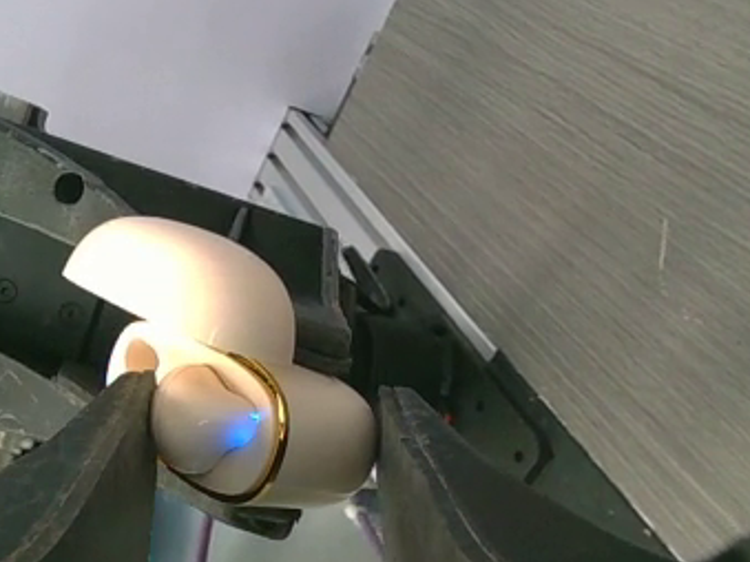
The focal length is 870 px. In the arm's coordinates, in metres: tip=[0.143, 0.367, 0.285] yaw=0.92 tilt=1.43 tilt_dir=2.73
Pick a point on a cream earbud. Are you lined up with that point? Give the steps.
Cream earbud: at (204, 423)
Spot straight below the gripper: right of the picture
Error right in the picture ≈ 0.007 m (measured in the arm's xy plane; from this camera angle, the point appears left of the landing spot)
Error up in the picture ≈ -0.007 m
Picture right, in the arm's axes = (cos(yaw), sin(yaw)) = (cos(0.92), sin(0.92)) = (0.606, 0.796)
Picture up, in the arm's axes = (-sin(yaw), cos(yaw)) = (-0.796, 0.606)
Move = error right × picture right + error up × picture up = 0.007 × (0.606, 0.796) + (-0.007) × (-0.796, 0.606) = (0.010, 0.001) m
Target = tip + move = (0.143, 0.367) + (0.010, 0.001) = (0.153, 0.368) m
Distance to move = √(0.010² + 0.001²) = 0.010 m
Lined up (within 0.02 m)? 0.010 < 0.02, so yes
